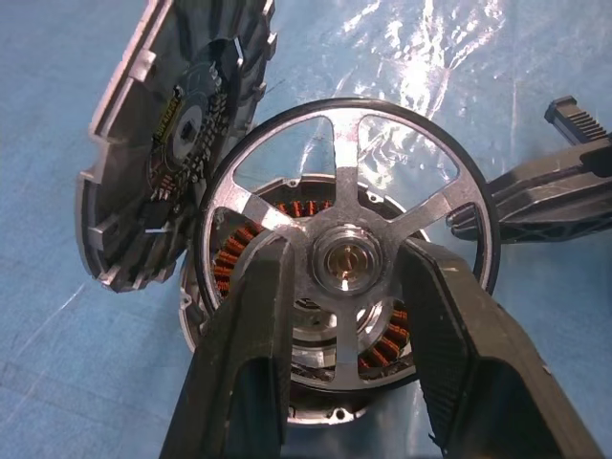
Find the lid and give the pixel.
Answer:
(168, 153)

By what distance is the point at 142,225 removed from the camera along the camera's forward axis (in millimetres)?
96

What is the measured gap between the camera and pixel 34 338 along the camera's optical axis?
0.503 ft

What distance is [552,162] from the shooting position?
0.482ft

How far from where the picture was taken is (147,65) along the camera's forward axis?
0.236 ft

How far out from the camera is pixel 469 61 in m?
0.252

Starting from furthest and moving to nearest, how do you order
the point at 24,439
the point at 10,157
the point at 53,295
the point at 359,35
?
the point at 359,35 > the point at 10,157 > the point at 53,295 > the point at 24,439

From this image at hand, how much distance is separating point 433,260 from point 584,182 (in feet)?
0.336

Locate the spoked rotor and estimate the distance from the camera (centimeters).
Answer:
(350, 257), 9.6 centimeters

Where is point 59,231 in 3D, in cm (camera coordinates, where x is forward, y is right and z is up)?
(17.9, -11.9, 0.0)

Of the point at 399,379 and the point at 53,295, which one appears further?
the point at 53,295

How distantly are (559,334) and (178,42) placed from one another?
0.180 m

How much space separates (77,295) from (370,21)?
25.7 cm

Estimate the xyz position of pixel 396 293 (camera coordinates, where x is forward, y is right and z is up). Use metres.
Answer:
(0.098, 0.023, -0.016)

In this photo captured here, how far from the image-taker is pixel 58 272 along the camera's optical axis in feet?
0.552

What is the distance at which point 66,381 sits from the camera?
0.477 ft

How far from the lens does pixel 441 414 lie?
69 millimetres

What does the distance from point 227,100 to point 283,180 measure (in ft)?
0.142

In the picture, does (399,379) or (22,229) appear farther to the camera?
(22,229)
